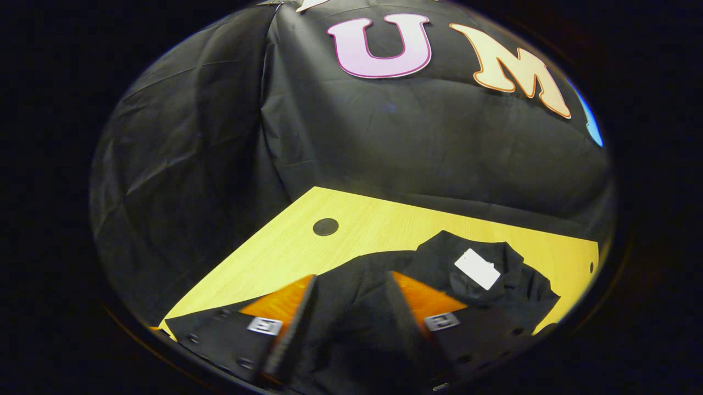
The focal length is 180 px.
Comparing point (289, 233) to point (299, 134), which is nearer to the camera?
point (289, 233)

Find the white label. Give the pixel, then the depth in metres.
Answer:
[477,269], 0.215 metres

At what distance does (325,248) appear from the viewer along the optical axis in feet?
0.939

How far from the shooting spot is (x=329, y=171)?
1.869ft

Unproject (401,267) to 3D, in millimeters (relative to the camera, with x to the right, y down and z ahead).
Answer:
(77, 85, 240)

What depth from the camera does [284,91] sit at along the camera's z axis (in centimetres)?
44.6

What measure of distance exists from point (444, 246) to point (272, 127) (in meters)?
0.675

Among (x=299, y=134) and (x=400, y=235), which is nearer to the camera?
(x=400, y=235)

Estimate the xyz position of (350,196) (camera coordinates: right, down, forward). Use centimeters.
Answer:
(0.9, -4.9, 41.8)

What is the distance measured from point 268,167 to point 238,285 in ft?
1.843

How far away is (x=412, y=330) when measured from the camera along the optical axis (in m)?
0.068

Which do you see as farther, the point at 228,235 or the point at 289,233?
the point at 228,235

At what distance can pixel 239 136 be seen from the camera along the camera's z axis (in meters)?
0.532

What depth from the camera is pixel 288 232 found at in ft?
1.078

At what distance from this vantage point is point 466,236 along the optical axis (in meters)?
0.274

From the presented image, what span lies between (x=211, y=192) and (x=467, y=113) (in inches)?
33.59

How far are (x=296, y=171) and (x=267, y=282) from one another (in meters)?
0.502

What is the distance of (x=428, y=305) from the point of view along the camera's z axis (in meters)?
0.086
